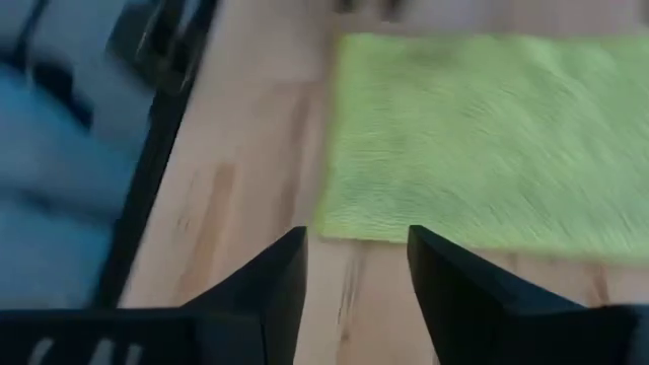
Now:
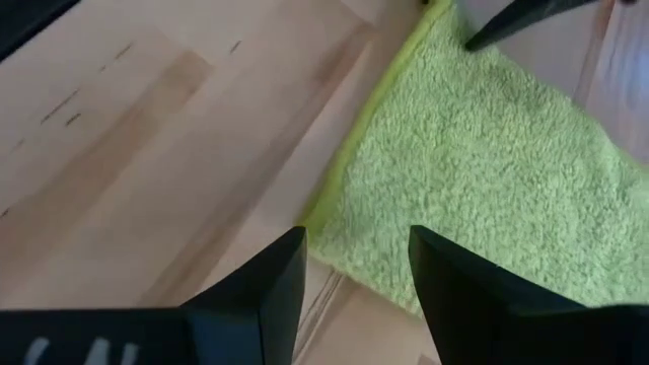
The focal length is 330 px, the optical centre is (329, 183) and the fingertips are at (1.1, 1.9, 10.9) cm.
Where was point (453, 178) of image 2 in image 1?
[408, 144]
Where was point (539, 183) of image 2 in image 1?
[482, 108]
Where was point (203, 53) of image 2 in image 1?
[226, 159]
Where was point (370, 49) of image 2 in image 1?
[315, 97]
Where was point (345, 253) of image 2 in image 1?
[356, 225]
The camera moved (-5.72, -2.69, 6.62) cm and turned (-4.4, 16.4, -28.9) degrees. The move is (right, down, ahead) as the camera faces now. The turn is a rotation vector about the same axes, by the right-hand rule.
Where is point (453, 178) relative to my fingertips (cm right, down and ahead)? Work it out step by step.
Same point in image 1: (408, 144)
Lens distortion: small
Corrected for the turn = (408, 144) rotated by (4.4, -16.4, 28.9) degrees = (331, 140)
Shift in x = 331 - 453 = -122 px
Pixels from centre = 331 - 329 = 2 px
Depth = (focal length · move right - pixels from centre · move ahead) / shift = (330 · (-5.72) - 2 · 6.62) / (-122) = (-1887.6 - 13.24) / (-122) = -1900.84 / (-122) = 15.6 cm
Right of the camera = (x - centre x) · depth / focal length = (453 - 329) · 15.6 / 330 = 5.9 cm
Down from the camera = (y - centre y) · depth / focal length = (178 - 183) · 15.6 / 330 = -0.2 cm
Offset = (right, down, depth) - fingertips = (5.9, -0.2, 15.6) - (1.1, 1.9, 10.9) = (4.8, -2.1, 4.7) cm
Between the fingers? no
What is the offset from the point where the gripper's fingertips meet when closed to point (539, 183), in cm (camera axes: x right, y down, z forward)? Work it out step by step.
Same point in image 1: (482, 108)
Lens distortion: small
Corrected for the turn = (482, 108) rotated by (4.4, -16.4, 28.9) degrees = (404, 145)
Shift in x = 404 - 539 = -135 px
Pixels from centre = 404 - 329 = 75 px
Depth = (focal length · move right - pixels from centre · move ahead) / shift = (330 · (-5.72) - 75 · 6.62) / (-135) = (-1887.6 - 496.5) / (-135) = -2384.1 / (-135) = 17.7 cm
Right of the camera = (x - centre x) · depth / focal length = (539 - 329) · 17.7 / 330 = 11.3 cm
Down from the camera = (y - centre y) · depth / focal length = (183 - 183) · 17.7 / 330 = 0.0 cm
Offset = (right, down, depth) - fingertips = (11.3, 0.0, 17.7) - (1.1, 1.9, 10.9) = (10.2, -1.9, 6.8) cm
Between the fingers? no
